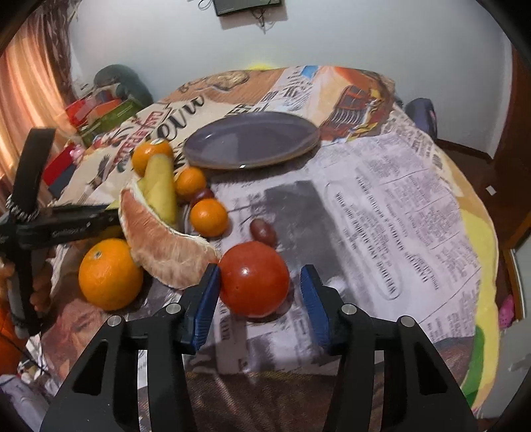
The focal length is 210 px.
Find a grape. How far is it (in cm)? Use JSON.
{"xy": [262, 231], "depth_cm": 16.3}
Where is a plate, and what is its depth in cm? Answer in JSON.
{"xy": [252, 140], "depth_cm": 28.2}
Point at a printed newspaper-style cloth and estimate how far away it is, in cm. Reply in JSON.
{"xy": [382, 199], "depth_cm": 17.6}
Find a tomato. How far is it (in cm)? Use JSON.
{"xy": [254, 282], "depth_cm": 10.7}
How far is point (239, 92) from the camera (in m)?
0.454
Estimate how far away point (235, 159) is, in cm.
25.0
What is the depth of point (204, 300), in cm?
8.3
